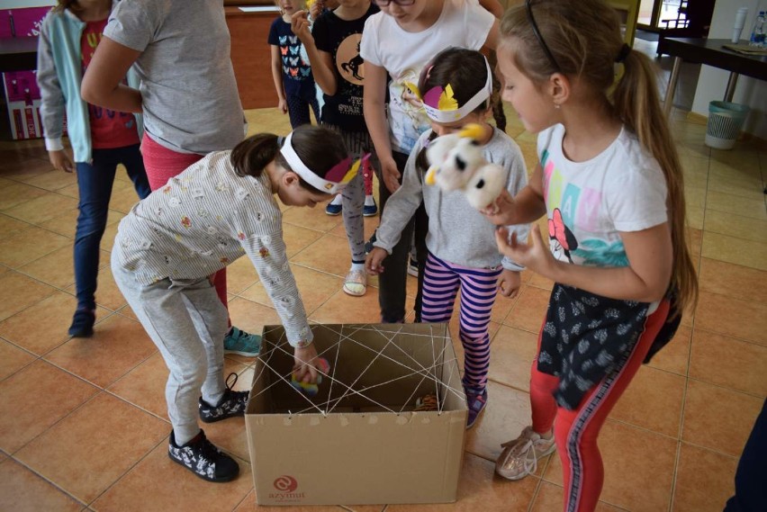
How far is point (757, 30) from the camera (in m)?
3.811
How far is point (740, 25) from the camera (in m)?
3.857
